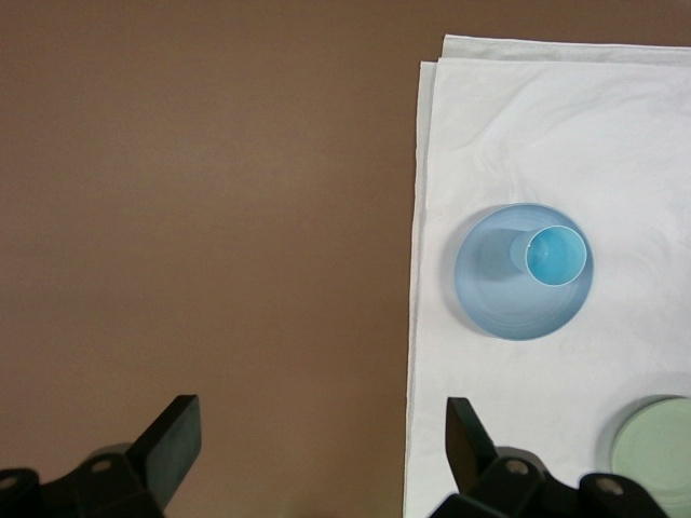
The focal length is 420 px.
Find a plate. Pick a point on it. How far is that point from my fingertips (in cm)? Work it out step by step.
Where the fingertips would meet: at (322, 421), depth ~ 16.4 cm
Plate: at (491, 295), depth ~ 61.0 cm
Ahead = object depth - fingertip depth = 61.0 - 16.4 = 44.6 cm
Right of the fingertips ~ 21.9 cm
Down from the fingertips ~ -1.6 cm
Straight-line distance = sqrt(ahead**2 + right**2 + down**2) = sqrt(44.6**2 + 21.9**2 + (-1.6)**2) = 49.7 cm
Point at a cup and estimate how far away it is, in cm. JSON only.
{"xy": [556, 256], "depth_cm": 56.8}
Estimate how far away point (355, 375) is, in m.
0.644
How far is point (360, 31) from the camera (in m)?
0.573
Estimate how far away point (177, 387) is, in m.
0.658
